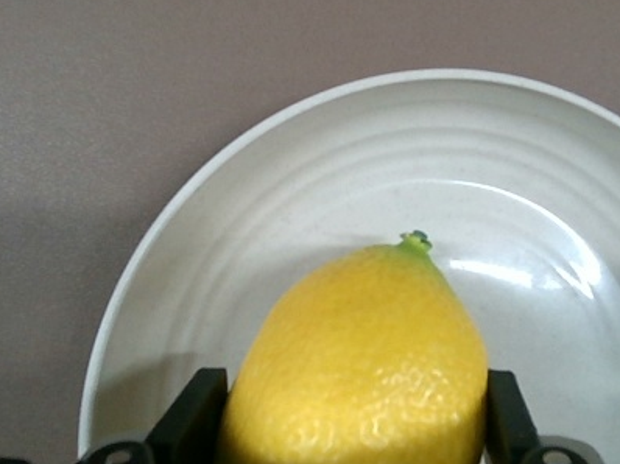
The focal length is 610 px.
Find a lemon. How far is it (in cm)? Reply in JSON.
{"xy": [354, 405], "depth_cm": 12.0}
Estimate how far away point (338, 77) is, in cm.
19.1
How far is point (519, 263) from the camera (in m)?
0.187
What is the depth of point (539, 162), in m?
0.183
